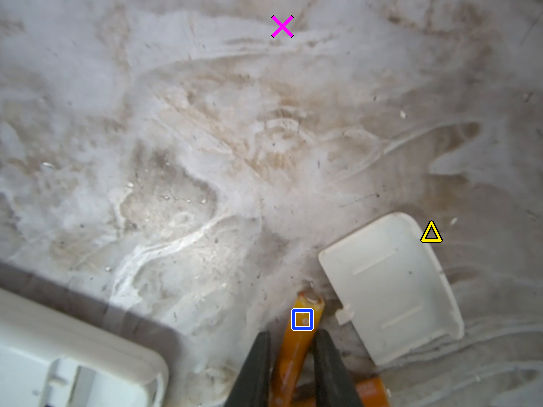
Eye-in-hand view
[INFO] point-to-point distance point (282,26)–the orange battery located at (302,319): 9.2 centimeters
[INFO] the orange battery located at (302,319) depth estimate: 8.5 centimeters
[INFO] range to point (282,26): 8.0 centimeters
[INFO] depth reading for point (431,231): 8.5 centimeters
